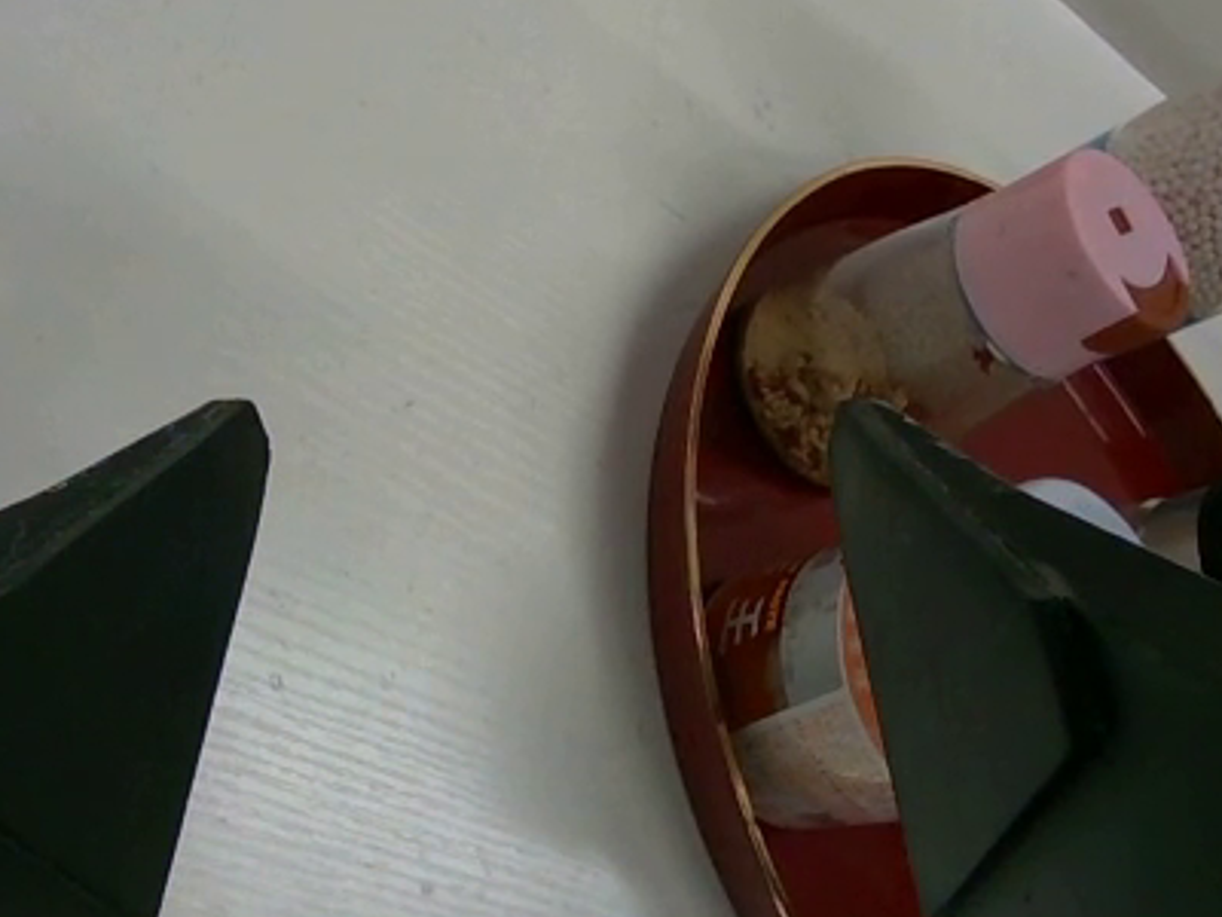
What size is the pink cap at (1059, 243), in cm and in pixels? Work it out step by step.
True span ≈ 4.6 cm
Edges: (1026, 176), (1115, 354)
Span in the image = sqrt((1115 - 1026)^2 + (354 - 176)^2) = 199 px
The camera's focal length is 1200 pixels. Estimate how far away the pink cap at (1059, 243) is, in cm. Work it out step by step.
Distance = focal length * true span / span in the image = 1200 * 4.6 / 199 = 27.7 cm
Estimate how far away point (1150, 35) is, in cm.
62.0
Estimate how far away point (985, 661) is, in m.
0.092
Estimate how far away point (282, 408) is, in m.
0.258
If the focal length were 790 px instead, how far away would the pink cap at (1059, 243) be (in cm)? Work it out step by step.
Distance = focal length * true span / span in the image = 790 * 4.6 / 199 = 18.3 cm
